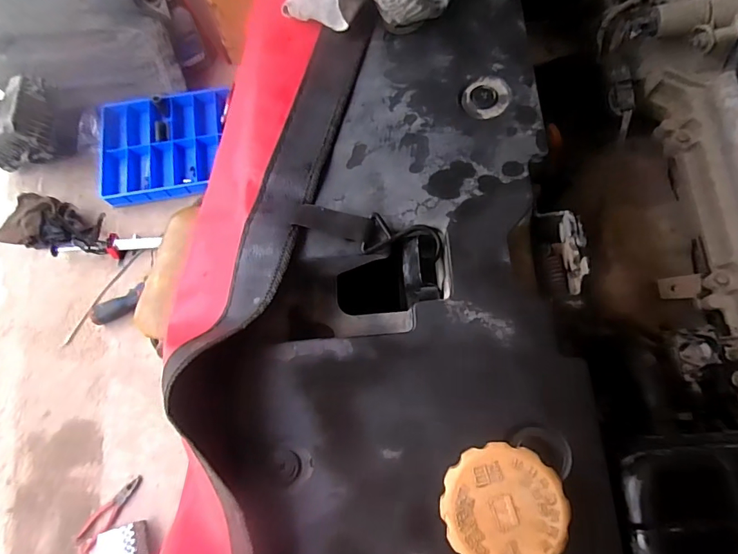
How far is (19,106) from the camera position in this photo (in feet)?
4.484

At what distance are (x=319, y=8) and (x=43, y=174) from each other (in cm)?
154.4

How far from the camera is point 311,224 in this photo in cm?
31.6

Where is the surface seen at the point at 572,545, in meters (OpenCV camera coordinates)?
(0.108, 0.142, 0.240)

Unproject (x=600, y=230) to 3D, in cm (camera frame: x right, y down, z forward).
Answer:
(26.7, -5.3, 53.3)

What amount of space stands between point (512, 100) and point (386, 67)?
9.6 cm

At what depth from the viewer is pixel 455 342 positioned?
283 mm

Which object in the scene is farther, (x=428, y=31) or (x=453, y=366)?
(x=428, y=31)

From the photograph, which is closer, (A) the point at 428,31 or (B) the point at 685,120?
(A) the point at 428,31

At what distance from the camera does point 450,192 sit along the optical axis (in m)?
0.315

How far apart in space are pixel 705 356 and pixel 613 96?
0.896 ft

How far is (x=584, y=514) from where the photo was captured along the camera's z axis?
0.798 ft

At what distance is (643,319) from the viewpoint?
0.513 metres

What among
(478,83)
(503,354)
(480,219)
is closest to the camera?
(503,354)

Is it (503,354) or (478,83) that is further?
(478,83)

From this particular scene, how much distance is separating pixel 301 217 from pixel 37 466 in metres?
1.357

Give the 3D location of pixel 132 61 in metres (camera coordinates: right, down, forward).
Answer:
(-0.747, -0.681, 1.525)

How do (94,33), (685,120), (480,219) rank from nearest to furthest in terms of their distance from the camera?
(480,219) → (685,120) → (94,33)

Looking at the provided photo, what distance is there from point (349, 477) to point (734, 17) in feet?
1.771

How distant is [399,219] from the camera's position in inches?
12.39

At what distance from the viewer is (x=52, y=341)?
4.386 ft

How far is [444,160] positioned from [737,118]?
322 mm

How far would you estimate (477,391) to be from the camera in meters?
0.272
